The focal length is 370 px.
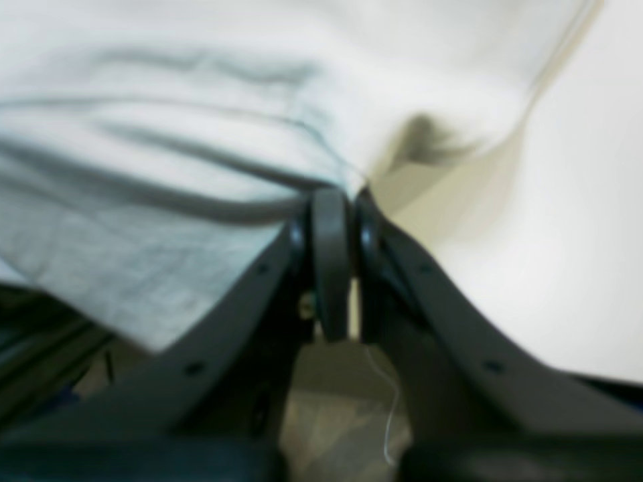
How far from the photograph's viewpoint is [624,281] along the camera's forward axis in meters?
0.17

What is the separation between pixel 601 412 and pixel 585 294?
0.15m

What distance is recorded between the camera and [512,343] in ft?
0.20

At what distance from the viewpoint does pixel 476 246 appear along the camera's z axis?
0.522 feet

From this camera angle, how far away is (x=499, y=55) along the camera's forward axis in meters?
0.14

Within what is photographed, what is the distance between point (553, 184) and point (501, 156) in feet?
0.09

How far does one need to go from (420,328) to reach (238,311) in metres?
0.04

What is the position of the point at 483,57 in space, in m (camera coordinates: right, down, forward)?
(0.062, -0.070, 0.134)

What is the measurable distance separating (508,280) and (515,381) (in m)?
0.12

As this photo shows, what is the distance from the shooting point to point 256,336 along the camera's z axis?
69 mm

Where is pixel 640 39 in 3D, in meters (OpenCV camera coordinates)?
(0.132, -0.083, 0.141)

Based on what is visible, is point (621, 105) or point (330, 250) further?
point (621, 105)

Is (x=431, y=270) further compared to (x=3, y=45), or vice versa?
(x=3, y=45)

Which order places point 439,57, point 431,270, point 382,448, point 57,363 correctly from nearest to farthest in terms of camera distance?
1. point 431,270
2. point 439,57
3. point 57,363
4. point 382,448

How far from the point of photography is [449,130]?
12.9 centimetres

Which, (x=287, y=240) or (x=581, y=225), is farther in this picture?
(x=581, y=225)

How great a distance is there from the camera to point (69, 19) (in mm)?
134

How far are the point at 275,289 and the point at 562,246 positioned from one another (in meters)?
0.14

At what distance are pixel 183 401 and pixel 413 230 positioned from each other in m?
0.12

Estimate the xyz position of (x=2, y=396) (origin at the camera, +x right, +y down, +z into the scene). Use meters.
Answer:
(-0.219, 0.108, 0.266)

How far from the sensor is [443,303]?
0.07 metres

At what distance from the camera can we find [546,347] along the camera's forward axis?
0.17m

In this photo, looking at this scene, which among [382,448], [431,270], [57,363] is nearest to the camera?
[431,270]
